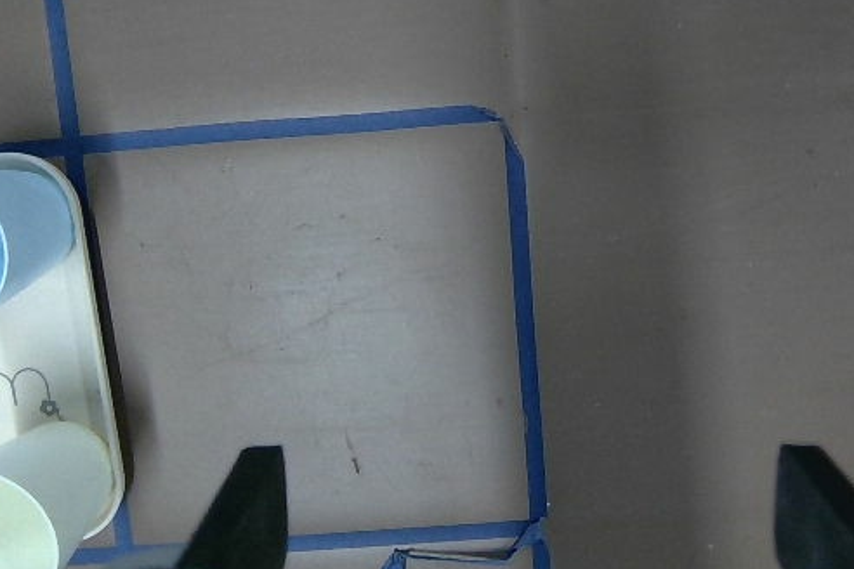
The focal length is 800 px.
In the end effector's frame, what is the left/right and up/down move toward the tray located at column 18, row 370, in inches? It's 10.7 inches to the left and 3.4 inches down.
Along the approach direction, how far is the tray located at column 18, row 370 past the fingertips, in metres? Around 0.287 metres to go.
